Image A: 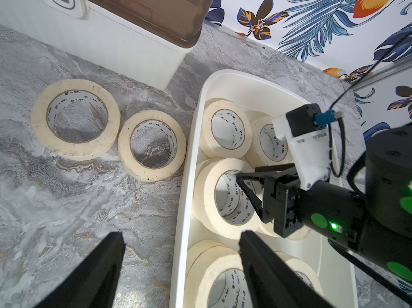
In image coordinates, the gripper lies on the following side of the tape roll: right.
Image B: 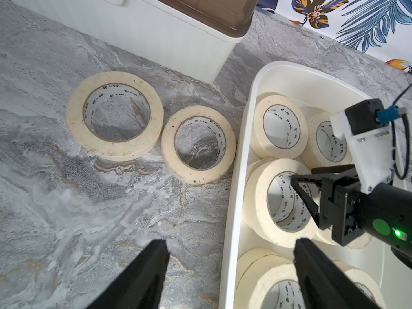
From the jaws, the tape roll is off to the left as seen in the photo.
